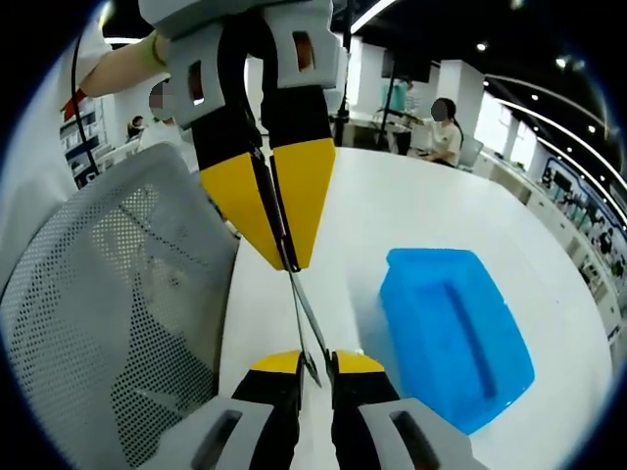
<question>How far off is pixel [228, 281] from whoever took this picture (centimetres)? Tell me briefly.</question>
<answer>In camera coordinates, pixel [228, 281] has a depth of 22.6 cm.</answer>
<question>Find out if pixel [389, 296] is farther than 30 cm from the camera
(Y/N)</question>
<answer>N.</answer>
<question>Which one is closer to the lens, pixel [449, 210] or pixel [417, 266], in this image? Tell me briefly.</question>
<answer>From the camera's viewpoint, the closer of pixel [449, 210] and pixel [417, 266] is pixel [417, 266].</answer>
